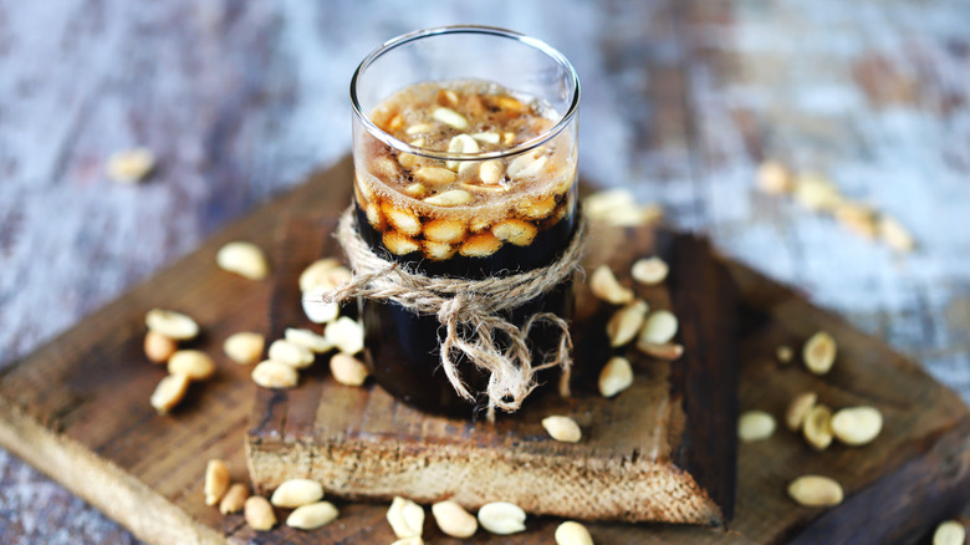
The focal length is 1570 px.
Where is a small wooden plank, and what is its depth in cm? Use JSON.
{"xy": [516, 444], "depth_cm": 49.3}
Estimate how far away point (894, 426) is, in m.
0.542
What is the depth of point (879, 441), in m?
0.537
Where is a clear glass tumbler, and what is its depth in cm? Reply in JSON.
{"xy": [459, 183], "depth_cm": 45.1}
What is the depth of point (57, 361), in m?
0.561
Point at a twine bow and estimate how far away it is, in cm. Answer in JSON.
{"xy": [471, 315], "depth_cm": 46.7}
